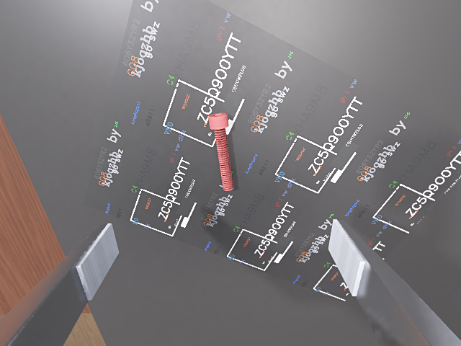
[request] Which way is the point at <304, 231>, left or right of the gripper jaws?
[reply] right
[request] Which way is the point at <413, 147>, left or right of the gripper jaws?
[reply] right
[request] Question for the scene: gripper goes 40 mm ahead in its facing direction — is the bolt at <222, 148> still beyond it? (yes/no)
[reply] Yes
[request] To aim the TCP right at the point at <413, 147>, is that up or down in the image?
[reply] up
[request] Sideways distance, fingertips to the point at <230, 228>? Use mm. A rough figure will do. Number only. Count right as positive.
[reply] +3
[request] Seen from my wrist camera, is the bolt at <222, 148> above or below my line, and how far? Use mm. A rough figure will do. Number only. Use signs: + is up.
[reply] +24
[request] Is the point at <230, 228> beyond where the jaws end up after a 40 mm advance along their pointing direction? (yes/no)
[reply] Yes
[request] How far in the gripper's pointing direction does the point at <304, 231> lie beyond the fingertips? Use mm. A rough figure will do. Number only.
[reply] 69
